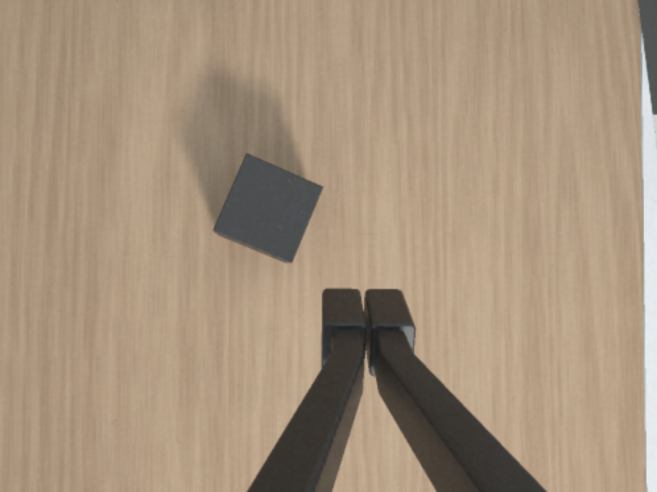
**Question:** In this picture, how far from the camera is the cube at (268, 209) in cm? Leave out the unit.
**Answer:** 18.0

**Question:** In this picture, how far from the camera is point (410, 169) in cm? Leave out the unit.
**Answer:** 22.4

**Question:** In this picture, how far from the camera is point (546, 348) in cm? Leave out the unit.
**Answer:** 23.3

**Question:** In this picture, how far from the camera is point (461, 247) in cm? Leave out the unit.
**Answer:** 22.7

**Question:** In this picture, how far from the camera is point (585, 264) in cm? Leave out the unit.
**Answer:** 23.8

